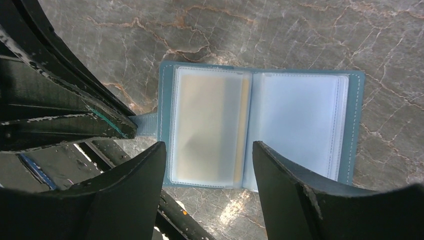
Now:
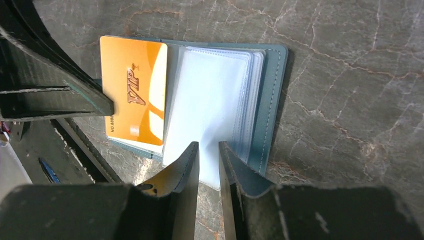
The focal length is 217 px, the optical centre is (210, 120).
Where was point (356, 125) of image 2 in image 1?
[406, 146]
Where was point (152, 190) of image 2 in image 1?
on the gripper
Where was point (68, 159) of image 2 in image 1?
[66, 152]
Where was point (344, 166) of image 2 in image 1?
[392, 176]
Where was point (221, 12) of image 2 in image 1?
[301, 33]
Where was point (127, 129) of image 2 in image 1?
moved
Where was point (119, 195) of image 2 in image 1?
on the gripper
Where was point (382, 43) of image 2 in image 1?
out of view
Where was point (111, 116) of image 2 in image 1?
moved
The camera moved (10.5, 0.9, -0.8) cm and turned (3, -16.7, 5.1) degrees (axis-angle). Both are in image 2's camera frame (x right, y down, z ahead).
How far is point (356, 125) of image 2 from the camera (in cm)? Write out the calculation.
In image 1: (406, 146)
Lens distortion: small
Corrected for the turn = (406, 146) rotated by (-3, 16.7, -5.1) degrees = (574, 143)
Parallax in x = 574 − 356 = 218 px
Pixels from centre = 574 − 210 = 364 px
Depth = (focal length × move right − pixels from centre × move ahead) / parallax = (217 × 10.5 − 364 × (-0.8)) / 218 = (2278.5 − (-291.2)) / 218 = 2569.7 / 218 = 11.8 cm
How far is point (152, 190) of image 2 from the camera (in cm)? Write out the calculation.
In image 1: it moves with the camera, so can't triangulate
Depth by eye ≈ 7.0 cm
